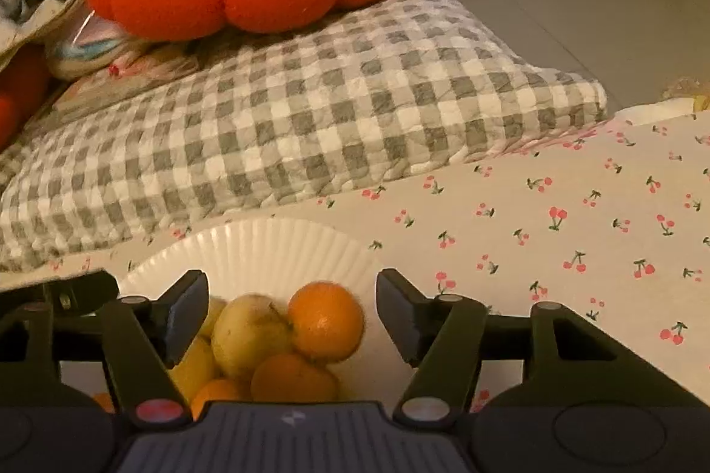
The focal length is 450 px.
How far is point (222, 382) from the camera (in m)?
0.197
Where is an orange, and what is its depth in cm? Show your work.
Location: (327, 321)
Endpoints: (290, 322), (364, 322)
Span in the image = 364 - 290 = 74 px
True span: about 3.3 cm
Depth = focal length * true span / span in the image = 450 * 3.3 / 74 = 20.1 cm
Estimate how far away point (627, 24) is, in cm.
100.0
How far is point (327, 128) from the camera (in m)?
0.328
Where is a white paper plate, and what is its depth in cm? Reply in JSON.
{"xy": [246, 255], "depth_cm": 26.7}
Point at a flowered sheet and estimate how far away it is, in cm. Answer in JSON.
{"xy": [650, 228], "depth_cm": 20.7}
